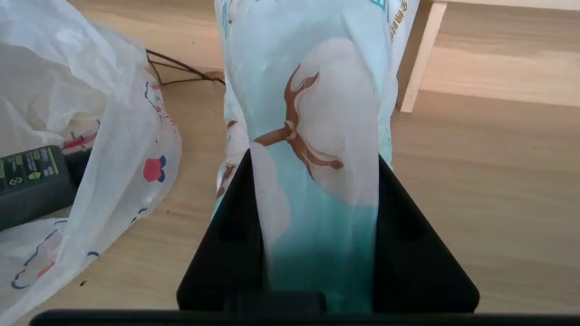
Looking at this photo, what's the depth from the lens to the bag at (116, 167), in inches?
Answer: Maybe 9.0 inches.
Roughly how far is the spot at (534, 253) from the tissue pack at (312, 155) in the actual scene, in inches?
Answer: Around 11.7 inches.
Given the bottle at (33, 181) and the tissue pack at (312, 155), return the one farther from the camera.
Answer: Looks like the bottle.
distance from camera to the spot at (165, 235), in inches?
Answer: Estimated at 10.3 inches.
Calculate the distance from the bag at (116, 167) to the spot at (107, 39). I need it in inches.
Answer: Roughly 6.7 inches in a straight line.
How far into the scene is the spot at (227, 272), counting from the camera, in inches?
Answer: The spot at (227, 272) sits about 2.8 inches away.
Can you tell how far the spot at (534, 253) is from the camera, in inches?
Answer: It's roughly 10.7 inches from the lens.
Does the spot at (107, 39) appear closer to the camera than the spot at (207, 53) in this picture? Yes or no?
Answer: yes
